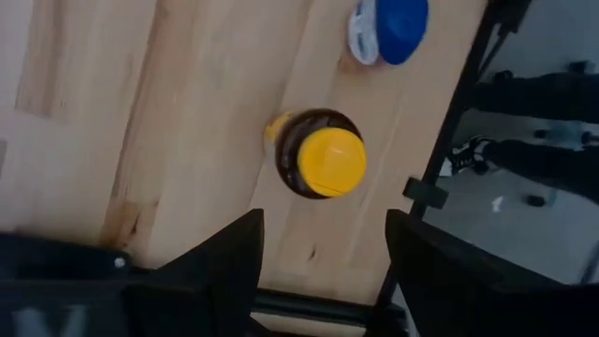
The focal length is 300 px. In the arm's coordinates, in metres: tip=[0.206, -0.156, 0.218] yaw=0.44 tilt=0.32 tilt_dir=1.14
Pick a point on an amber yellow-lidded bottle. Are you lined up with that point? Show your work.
Amber yellow-lidded bottle: pixel (318, 163)
Going straight down, the gripper lands at: (259, 159)
Error right in the image ≈ 0.025 m
Error up in the image ≈ 0.011 m
Image right, in the arm's axes = (cos(yaw), sin(yaw)) = (cos(0.44), sin(0.44)) = (0.905, 0.426)
Image up, in the arm's axes = (-sin(yaw), cos(yaw)) = (-0.426, 0.905)
Move = error right * image right + error up * image up = 0.025 * (0.905, 0.426) + 0.011 * (-0.426, 0.905) = (0.018, 0.021) m
Target = tip + move = (0.206, -0.156) + (0.018, 0.021) = (0.224, -0.135) m
Distance to move = sqrt(0.018^2 + 0.021^2) = 0.028 m
Lined up (within 0.02 m)? 0.028 >= 0.02, so no
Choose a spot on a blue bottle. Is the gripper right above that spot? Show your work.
Blue bottle: pixel (388, 29)
Going straight down, the gripper lands at: (259, 159)
Error right in the image ≈ 0.097 m
Error up in the image ≈ 0.115 m
Image right, in the arm's axes = (cos(yaw), sin(yaw)) = (cos(0.44), sin(0.44)) = (0.905, 0.426)
Image up, in the arm's axes = (-sin(yaw), cos(yaw)) = (-0.426, 0.905)
Move = error right * image right + error up * image up = 0.097 * (0.905, 0.426) + 0.115 * (-0.426, 0.905) = (0.039, 0.145) m
Target = tip + move = (0.206, -0.156) + (0.039, 0.145) = (0.245, -0.011) m
Distance to move = sqrt(0.039^2 + 0.145^2) = 0.150 m
Lined up (within 0.02 m)? 0.150 >= 0.02, so no
